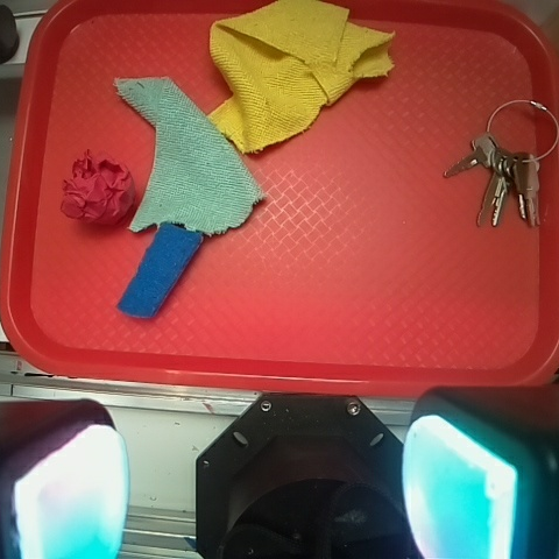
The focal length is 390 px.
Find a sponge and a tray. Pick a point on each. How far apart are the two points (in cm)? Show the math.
Sponge: at (157, 271), depth ≈ 26.3 cm
Tray: at (365, 313), depth ≈ 27.7 cm
Offset in the image plane ≈ 14.9 cm
Depth offset = 27.7 - 26.3 = 1.4 cm
Total distance = √(offset in the image plane² + depth offset²) = √(14.9² + 1.4²) = 15.0 cm
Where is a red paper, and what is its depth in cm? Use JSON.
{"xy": [98, 190], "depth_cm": 25.3}
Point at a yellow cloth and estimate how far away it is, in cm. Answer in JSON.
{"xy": [289, 65], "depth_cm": 27.5}
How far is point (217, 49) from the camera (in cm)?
26.5
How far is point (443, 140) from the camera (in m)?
0.28
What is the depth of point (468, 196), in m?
0.28
